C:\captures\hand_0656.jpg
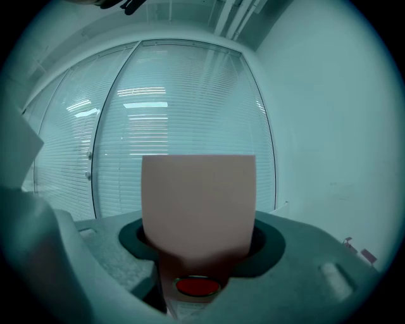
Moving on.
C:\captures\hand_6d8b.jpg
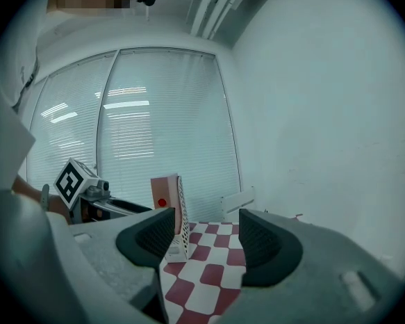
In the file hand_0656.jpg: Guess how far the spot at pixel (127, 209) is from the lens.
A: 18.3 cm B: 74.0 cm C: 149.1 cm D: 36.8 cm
D: 36.8 cm
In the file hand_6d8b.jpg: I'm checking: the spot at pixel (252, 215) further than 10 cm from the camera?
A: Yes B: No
B: No
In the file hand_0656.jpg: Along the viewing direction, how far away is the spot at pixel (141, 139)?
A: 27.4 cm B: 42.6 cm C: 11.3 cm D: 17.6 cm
B: 42.6 cm
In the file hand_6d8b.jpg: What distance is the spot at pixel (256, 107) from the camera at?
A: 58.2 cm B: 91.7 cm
B: 91.7 cm
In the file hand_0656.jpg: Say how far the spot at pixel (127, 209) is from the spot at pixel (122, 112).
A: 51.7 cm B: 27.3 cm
A: 51.7 cm
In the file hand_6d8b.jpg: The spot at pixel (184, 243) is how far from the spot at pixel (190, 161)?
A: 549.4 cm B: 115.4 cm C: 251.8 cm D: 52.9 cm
D: 52.9 cm
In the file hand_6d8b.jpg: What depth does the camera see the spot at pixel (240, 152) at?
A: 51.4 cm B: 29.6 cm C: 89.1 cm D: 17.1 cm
C: 89.1 cm
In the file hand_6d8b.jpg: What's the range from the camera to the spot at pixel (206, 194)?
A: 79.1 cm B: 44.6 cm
A: 79.1 cm
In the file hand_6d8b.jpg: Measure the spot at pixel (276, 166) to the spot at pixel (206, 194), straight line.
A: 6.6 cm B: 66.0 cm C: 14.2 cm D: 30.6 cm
B: 66.0 cm
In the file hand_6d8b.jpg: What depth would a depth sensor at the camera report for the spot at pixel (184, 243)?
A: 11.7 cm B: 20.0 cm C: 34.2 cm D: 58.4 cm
C: 34.2 cm
